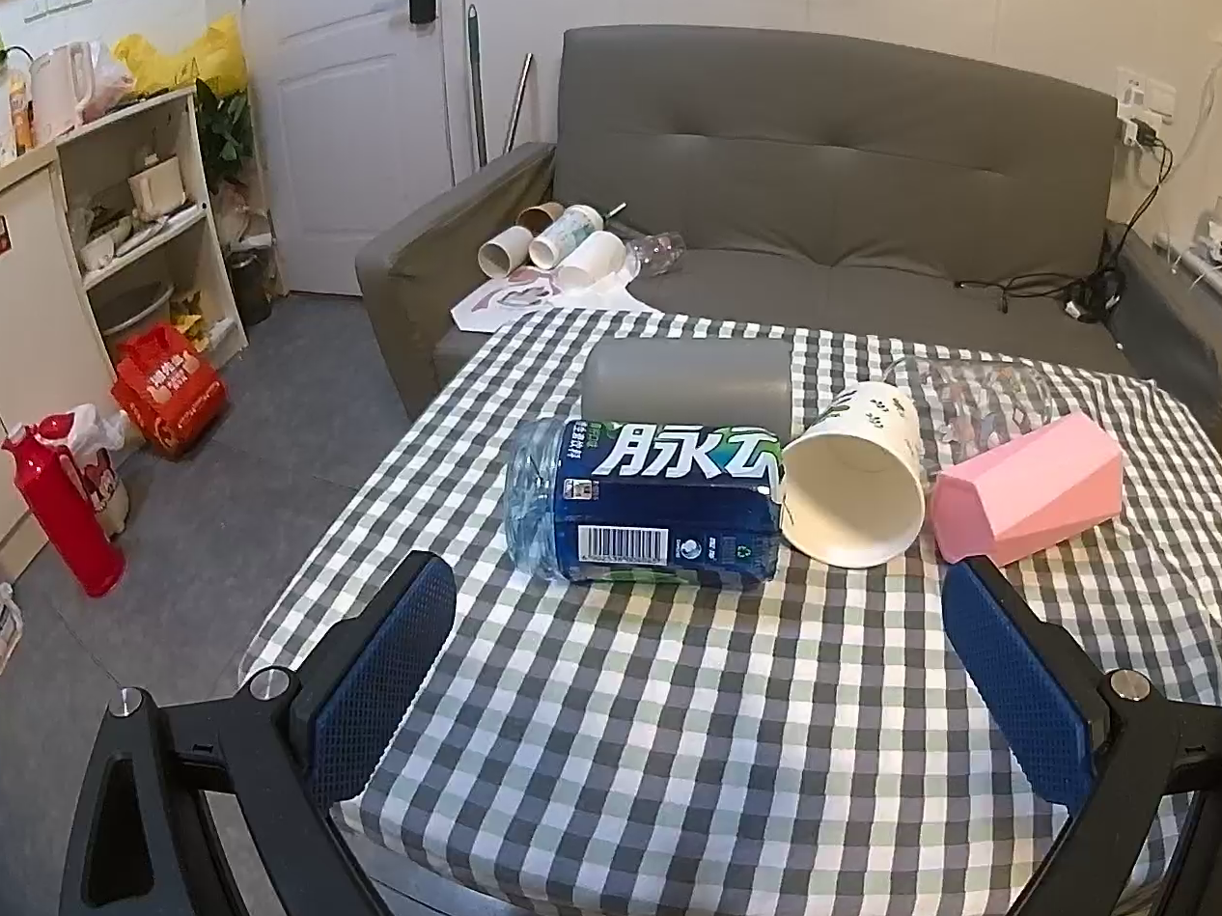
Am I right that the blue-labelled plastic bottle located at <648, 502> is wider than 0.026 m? Yes
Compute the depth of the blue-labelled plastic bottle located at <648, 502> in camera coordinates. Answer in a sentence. Along the camera's viewing axis, the blue-labelled plastic bottle located at <648, 502> is 0.221 m out.
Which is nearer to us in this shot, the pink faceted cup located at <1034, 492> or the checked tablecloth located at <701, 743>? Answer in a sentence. Of the pink faceted cup located at <1034, 492> and the checked tablecloth located at <701, 743>, the lower depth value goes to the checked tablecloth.
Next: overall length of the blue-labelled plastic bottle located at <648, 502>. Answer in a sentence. In real life, the blue-labelled plastic bottle located at <648, 502> is about 0.107 m long.
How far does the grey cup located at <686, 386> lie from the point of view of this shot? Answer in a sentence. The grey cup located at <686, 386> sits 0.282 m from the camera.
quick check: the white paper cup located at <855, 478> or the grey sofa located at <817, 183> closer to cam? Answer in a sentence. Of the white paper cup located at <855, 478> and the grey sofa located at <817, 183>, the lower depth value goes to the white paper cup.
